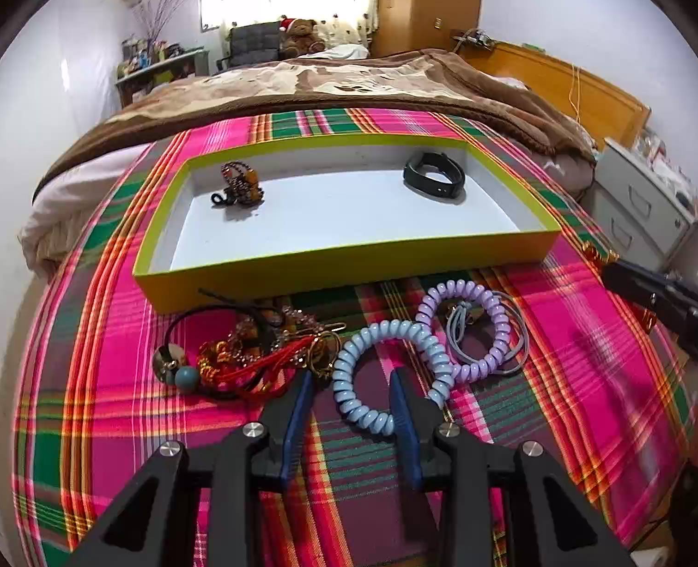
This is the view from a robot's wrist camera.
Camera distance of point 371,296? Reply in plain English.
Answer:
Point 371,296 is at a depth of 158 millimeters.
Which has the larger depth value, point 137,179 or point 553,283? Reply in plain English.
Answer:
Out of point 137,179 and point 553,283, the one further from the camera is point 137,179.
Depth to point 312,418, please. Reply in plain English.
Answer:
Measured from the camera, point 312,418 is 113 millimeters away.
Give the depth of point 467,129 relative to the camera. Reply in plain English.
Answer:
From where the picture was taken, point 467,129 is about 378 millimeters away.
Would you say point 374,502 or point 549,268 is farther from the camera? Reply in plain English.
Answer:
Between point 374,502 and point 549,268, the greater distance from the camera belongs to point 549,268.
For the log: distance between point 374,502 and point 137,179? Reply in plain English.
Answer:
In the real scene, point 374,502 and point 137,179 are separated by 375 millimeters, point to point.
